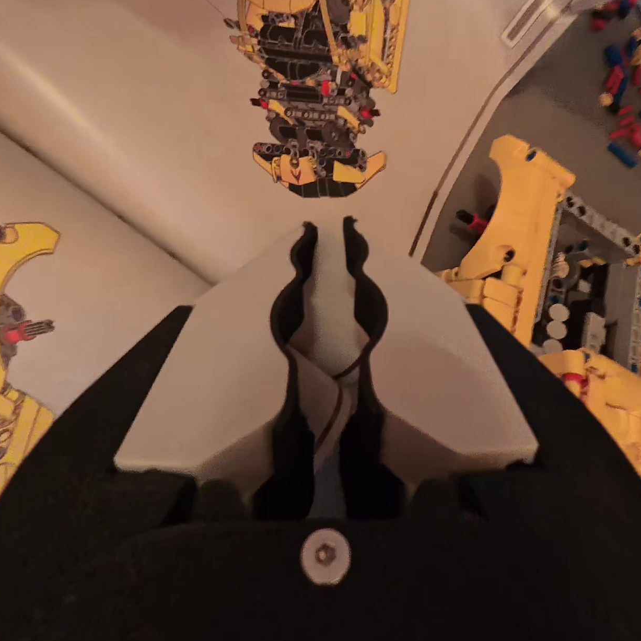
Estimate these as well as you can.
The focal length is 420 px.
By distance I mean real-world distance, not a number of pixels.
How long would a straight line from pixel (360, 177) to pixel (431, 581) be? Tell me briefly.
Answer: Pixel (360, 177) and pixel (431, 581) are 15.5 cm apart.
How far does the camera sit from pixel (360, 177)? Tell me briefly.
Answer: Pixel (360, 177) appears at a camera distance of 17.6 cm.
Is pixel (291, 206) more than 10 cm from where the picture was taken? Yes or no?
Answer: Yes
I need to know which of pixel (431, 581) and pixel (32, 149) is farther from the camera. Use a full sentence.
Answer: Of pixel (431, 581) and pixel (32, 149), the one farther from the camera is pixel (32, 149).
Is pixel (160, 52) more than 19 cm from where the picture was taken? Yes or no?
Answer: No
